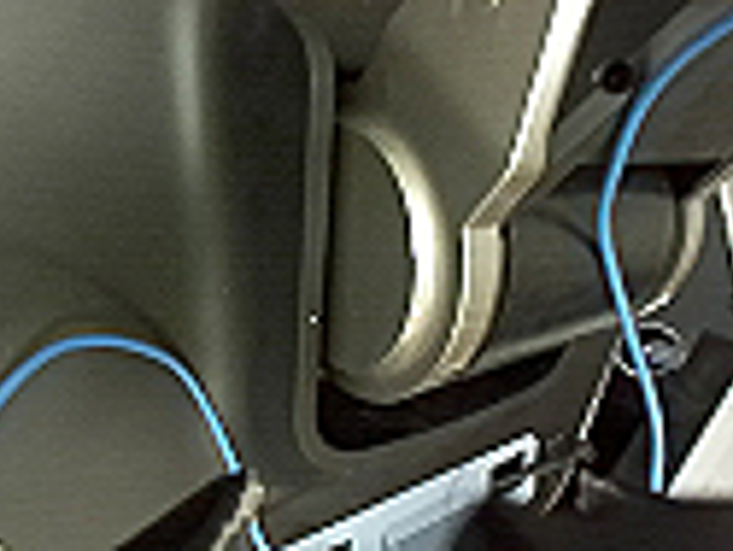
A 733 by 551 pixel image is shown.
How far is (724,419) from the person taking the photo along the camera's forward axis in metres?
1.00

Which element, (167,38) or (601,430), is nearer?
(167,38)

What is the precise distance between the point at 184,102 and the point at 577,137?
137mm

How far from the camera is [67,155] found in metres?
0.17

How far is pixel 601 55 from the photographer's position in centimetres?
14.7

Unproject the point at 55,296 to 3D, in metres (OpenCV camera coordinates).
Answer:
(-0.112, 0.007, 0.179)

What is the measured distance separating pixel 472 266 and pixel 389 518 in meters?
0.20

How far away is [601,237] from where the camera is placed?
0.649 feet

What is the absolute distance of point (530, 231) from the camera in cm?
18.3

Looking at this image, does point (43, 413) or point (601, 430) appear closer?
point (43, 413)

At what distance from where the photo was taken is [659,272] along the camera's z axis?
25.1 centimetres

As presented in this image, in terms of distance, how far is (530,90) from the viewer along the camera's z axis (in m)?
0.15

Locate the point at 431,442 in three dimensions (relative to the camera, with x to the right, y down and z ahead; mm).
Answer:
(33, 88, 278)

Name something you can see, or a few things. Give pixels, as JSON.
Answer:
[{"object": "blue cable", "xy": [606, 219]}]

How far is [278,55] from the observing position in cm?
18.6

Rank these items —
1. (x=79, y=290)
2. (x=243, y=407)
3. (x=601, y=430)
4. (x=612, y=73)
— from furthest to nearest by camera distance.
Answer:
(x=601, y=430), (x=243, y=407), (x=79, y=290), (x=612, y=73)

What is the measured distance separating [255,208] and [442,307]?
0.271 feet

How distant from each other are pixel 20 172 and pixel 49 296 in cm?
4.3
